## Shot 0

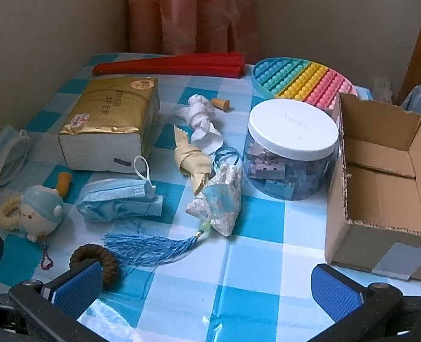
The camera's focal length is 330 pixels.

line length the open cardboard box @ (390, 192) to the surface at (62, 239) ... 370 mm
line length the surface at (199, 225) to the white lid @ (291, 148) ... 116 mm
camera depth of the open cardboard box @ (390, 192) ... 353 mm
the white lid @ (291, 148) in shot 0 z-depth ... 300 mm
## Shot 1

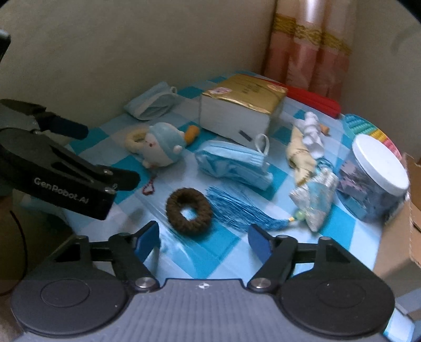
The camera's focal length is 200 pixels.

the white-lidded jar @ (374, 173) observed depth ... 152 mm
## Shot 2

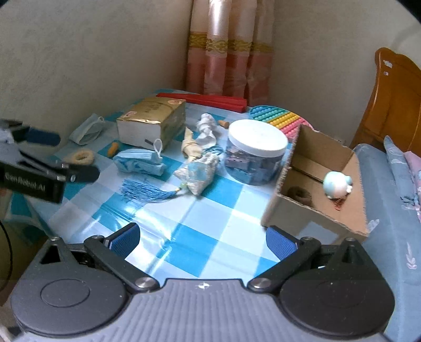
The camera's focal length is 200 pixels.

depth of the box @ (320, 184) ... 316 mm
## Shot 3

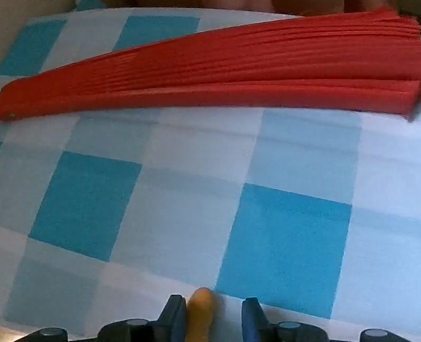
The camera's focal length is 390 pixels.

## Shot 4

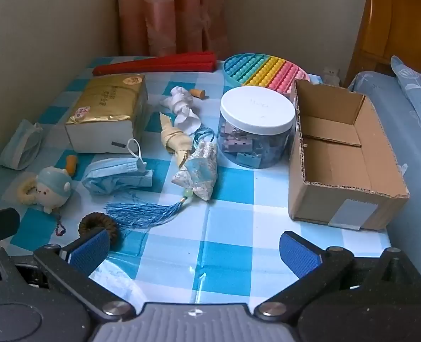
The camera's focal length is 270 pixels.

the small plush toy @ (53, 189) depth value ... 254 mm
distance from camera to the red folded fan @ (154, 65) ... 523 mm
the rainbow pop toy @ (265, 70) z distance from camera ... 537 mm
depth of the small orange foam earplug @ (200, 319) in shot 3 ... 158 mm
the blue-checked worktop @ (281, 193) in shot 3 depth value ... 187 mm
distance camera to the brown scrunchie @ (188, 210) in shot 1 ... 181 mm
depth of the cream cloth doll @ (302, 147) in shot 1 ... 227 mm
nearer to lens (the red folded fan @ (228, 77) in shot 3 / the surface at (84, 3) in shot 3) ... the red folded fan @ (228, 77) in shot 3
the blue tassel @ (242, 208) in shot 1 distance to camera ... 187 mm
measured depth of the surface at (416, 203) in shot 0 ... 339 mm
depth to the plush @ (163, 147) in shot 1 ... 191 mm
